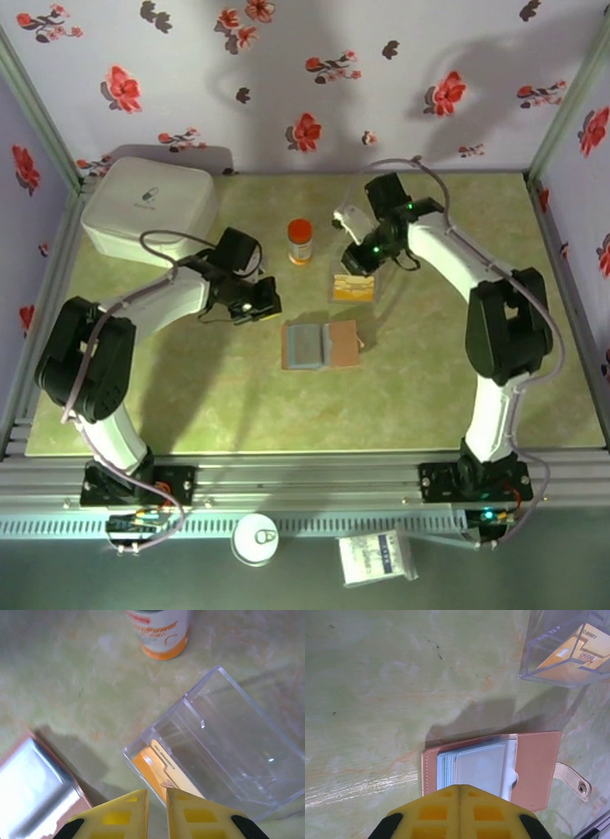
What's the camera depth reading for point 200,789? Report lengths in inches. Answer in JSON. -> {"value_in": 7.4}
Checking: how far is the bottle at pixel 159,629 from my camera right now? Report lengths in inches. Answer in JSON. -> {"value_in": 5.5}
I need the actual distance from point 142,829 to the bottle at pixel 159,629, not the on-screen one. Report lengths in inches. Answer in JSON. -> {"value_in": 5.2}
Distance from point 2,781 to point 140,646? Report lengths in inches. Answer in JSON. -> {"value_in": 8.6}
how far away is point 2,781 from the camera in this shot
Report lengths in inches. Answer in JSON. -> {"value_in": 8.2}
Estimate the distance from the camera to point 253,763. Report lengths in inches. Answer in JSON. -> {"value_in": 7.2}
am i right that point 142,829 is further from camera than point 207,715
Answer in JSON. -> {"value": false}
Give me the range from the camera to point 140,646. Report lengths in inches. Answer in JSON. -> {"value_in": 8.1}
